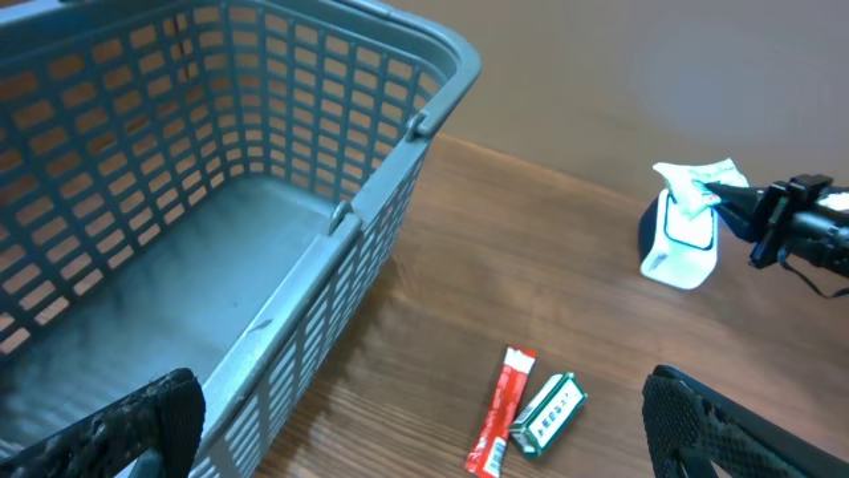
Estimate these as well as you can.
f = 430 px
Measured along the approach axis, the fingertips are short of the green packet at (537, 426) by 22.5 centimetres.
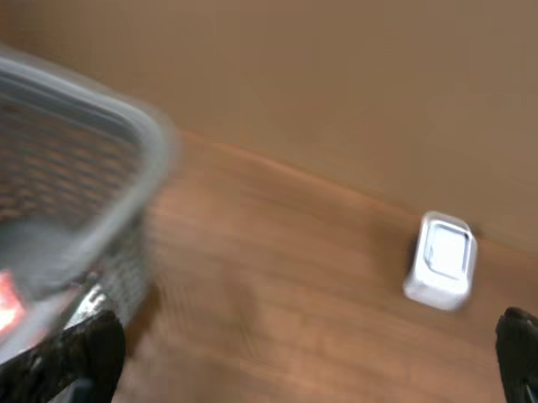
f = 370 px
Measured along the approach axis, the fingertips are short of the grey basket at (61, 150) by 30.6 centimetres.
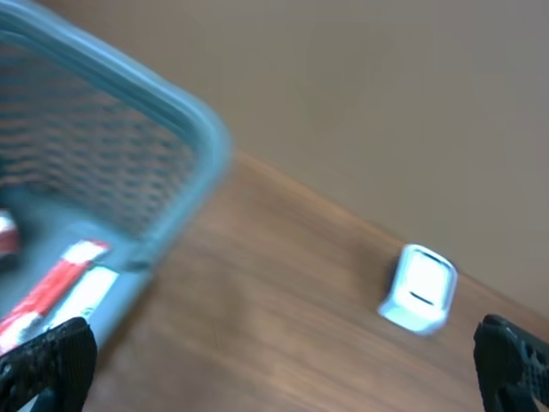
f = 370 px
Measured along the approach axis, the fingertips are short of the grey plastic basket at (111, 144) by 33.2 centimetres.
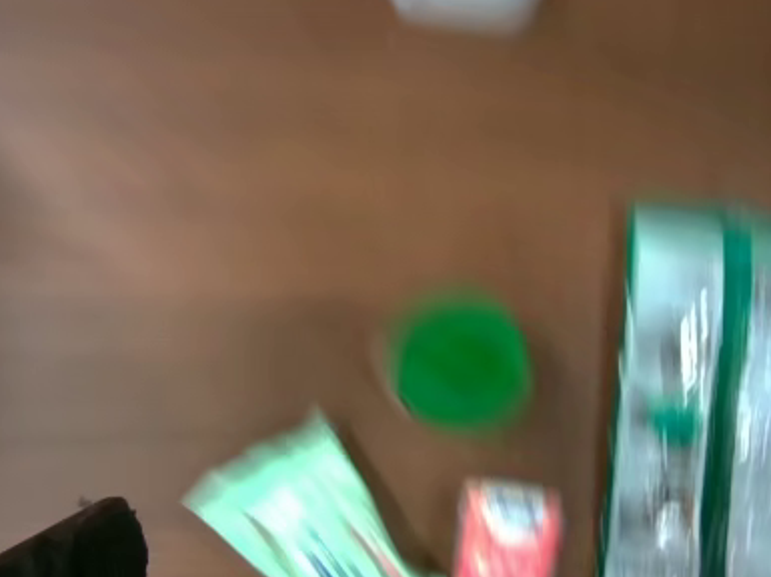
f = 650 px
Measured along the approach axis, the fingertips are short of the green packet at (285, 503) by 17.7 centimetres.
